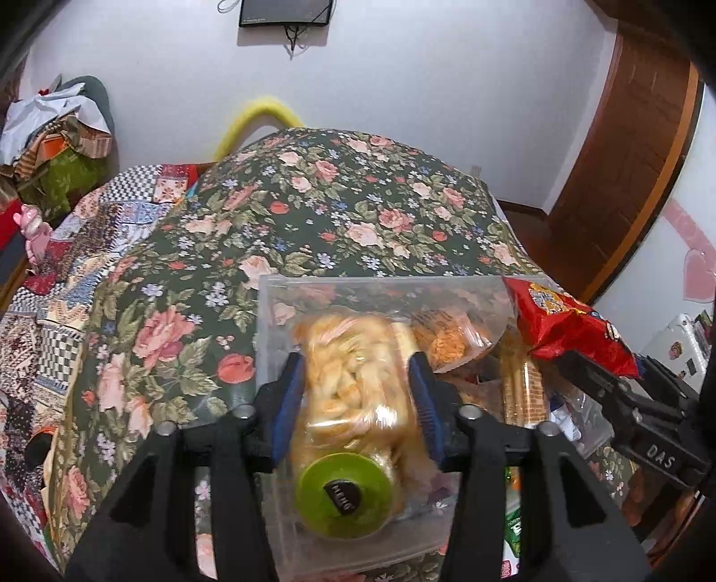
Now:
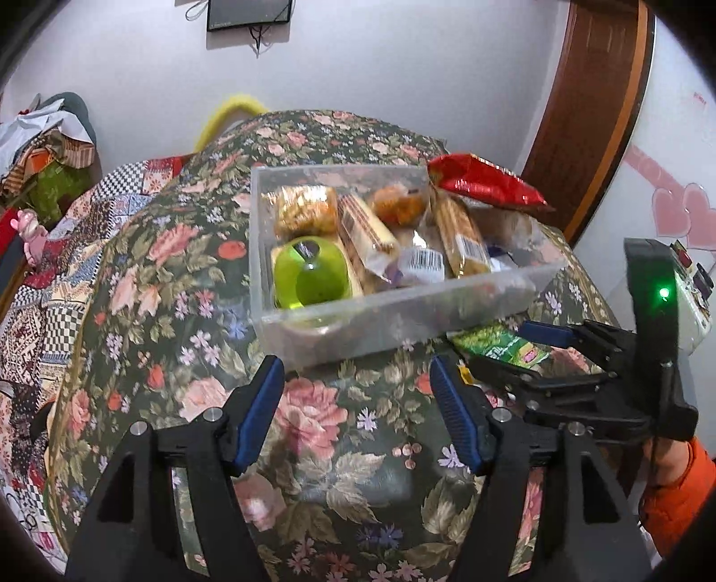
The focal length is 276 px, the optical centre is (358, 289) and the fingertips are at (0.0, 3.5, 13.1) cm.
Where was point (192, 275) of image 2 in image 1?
[187, 402]
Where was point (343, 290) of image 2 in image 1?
[382, 519]
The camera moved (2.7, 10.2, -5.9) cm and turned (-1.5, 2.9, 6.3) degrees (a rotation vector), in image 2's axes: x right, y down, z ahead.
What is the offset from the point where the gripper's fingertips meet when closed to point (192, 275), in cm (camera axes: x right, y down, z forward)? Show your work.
Same point in image 1: (187, 402)
Lens distortion: too large to triangulate
Estimated depth ≈ 21.2 cm
Right of the camera ≈ -14.7 cm
Down from the camera ≈ -1.2 cm
Offset = (right, down, depth) − fingertips = (-14.7, -1.2, 21.2) − (0.0, 3.5, 13.1) = (-14.7, -4.7, 8.1) cm
Between the fingers? no
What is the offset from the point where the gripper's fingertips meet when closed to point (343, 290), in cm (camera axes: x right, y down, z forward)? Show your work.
Same point in image 1: (382, 519)
Lens distortion: too large to triangulate
Estimated depth ≈ 16.1 cm
Right of the camera = (x − centre x) × depth ÷ focal length = (343 − 358) × 16.1 ÷ 276 = -0.9 cm
Down from the camera = (y − centre y) × depth ÷ focal length = (290 − 289) × 16.1 ÷ 276 = 0.1 cm
Offset = (right, down, depth) − fingertips = (-0.9, 0.1, 16.1) − (0.0, 3.5, 13.1) = (-0.9, -3.4, 3.0) cm
Between the fingers? no
